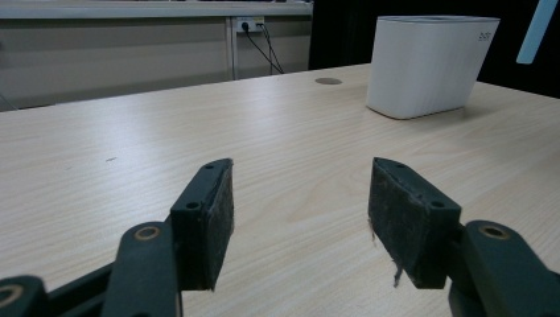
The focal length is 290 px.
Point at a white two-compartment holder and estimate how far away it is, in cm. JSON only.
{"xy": [431, 48], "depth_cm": 31.1}
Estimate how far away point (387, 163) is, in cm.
9.7
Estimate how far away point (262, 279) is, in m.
0.152
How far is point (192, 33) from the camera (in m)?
1.426
